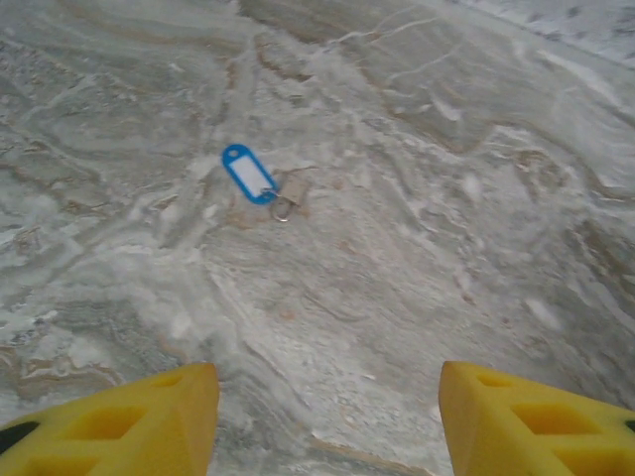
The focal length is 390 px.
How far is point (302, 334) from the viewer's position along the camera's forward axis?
25.3cm

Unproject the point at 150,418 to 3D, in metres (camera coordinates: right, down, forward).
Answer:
(-0.029, 0.030, 0.065)

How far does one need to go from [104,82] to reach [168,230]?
11.7 cm

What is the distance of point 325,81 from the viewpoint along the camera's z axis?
1.009 ft

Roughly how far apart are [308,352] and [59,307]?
151mm

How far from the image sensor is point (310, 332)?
0.255 meters

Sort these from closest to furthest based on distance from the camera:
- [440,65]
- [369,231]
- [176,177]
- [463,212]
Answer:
[176,177] < [369,231] < [463,212] < [440,65]

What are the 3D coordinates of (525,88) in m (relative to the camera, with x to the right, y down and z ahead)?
(0.185, -0.137, 0.352)

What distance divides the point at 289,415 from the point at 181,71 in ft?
0.817

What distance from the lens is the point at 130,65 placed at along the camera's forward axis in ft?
0.904

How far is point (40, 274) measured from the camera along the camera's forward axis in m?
0.229

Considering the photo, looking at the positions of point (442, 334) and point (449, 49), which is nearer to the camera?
point (442, 334)

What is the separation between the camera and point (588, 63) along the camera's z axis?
1.242 feet

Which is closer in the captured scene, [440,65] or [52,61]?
[52,61]

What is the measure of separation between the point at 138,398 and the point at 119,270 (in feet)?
0.626

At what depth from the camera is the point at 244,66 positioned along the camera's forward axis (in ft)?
0.968

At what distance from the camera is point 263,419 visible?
235 mm
